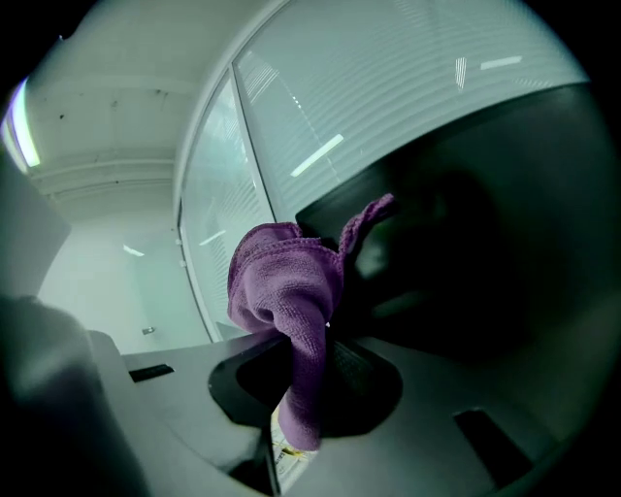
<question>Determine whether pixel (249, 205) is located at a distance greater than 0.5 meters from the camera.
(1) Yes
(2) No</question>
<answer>2</answer>
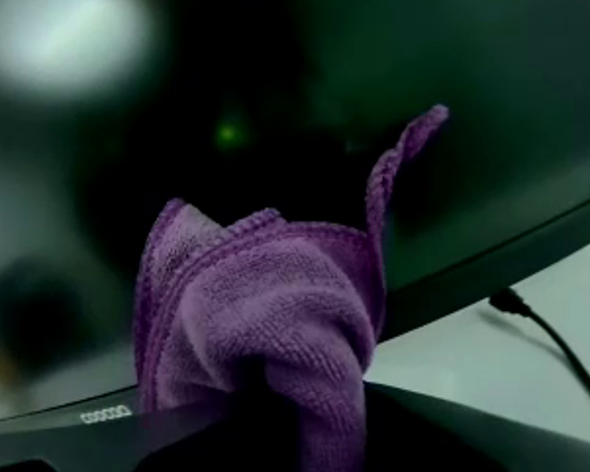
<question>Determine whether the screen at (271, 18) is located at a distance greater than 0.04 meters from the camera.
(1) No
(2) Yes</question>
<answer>2</answer>
